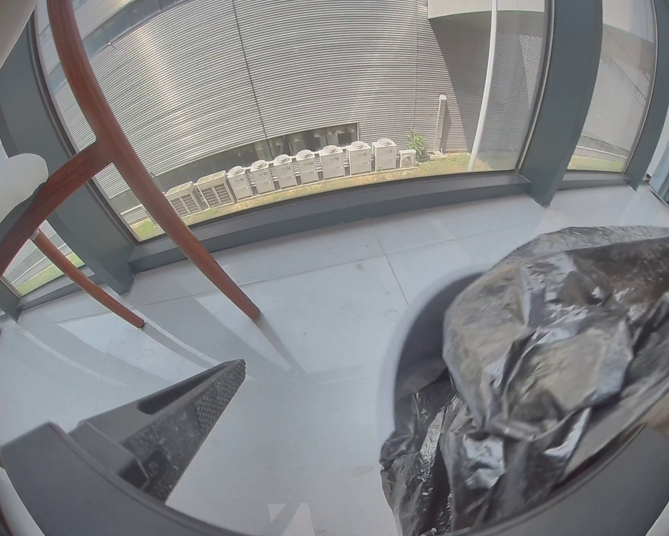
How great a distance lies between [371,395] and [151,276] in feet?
2.289

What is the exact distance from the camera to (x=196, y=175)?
1.659 feet

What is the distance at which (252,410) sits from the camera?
1.055 ft

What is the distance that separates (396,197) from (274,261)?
0.375m

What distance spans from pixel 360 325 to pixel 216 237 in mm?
452

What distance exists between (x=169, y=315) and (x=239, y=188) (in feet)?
1.279

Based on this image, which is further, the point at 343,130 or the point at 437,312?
the point at 343,130

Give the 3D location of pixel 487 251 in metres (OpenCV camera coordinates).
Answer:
(0.388, -0.039, 0.473)

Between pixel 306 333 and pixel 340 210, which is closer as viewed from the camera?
pixel 306 333

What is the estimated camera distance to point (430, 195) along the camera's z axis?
0.574 metres

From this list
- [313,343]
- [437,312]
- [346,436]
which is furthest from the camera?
[313,343]

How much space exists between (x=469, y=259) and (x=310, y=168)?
0.480 m

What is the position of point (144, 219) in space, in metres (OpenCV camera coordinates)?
(-0.623, -0.151, 0.553)

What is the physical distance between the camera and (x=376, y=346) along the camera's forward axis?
374 millimetres

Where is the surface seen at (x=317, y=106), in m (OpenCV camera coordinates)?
(-0.043, -0.389, 0.439)

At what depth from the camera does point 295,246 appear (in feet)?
1.829

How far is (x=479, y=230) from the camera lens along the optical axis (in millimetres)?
521

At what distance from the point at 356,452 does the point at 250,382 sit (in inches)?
8.55

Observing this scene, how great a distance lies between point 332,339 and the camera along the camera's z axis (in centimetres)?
39.4

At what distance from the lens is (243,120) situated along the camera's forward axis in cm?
43.1

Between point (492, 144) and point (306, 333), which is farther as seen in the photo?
point (492, 144)

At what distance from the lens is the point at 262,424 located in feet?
1.007

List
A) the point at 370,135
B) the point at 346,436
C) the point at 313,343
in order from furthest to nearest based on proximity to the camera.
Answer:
the point at 370,135, the point at 313,343, the point at 346,436
